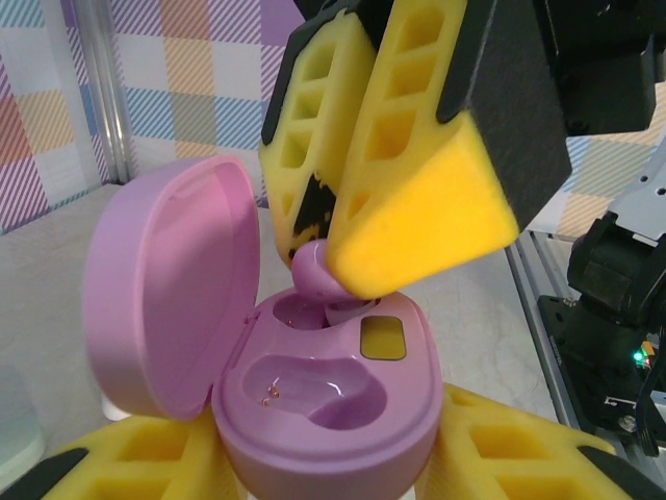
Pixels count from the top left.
What is the distance between the camera and the point at (304, 353), in centimetres? Answer in JSON.
=> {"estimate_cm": 7.5}
which is nearer, the point at (298, 218) or the point at (474, 110)
Answer in JSON.
=> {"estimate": "point at (474, 110)"}
Depth reading at the point at (477, 198), in centimetres? Answer in JSON.
=> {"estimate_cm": 7.3}
Which of the point at (331, 131) or the point at (563, 261) is the shorter distance from the camera? Answer in JSON.
=> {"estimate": "point at (331, 131)"}
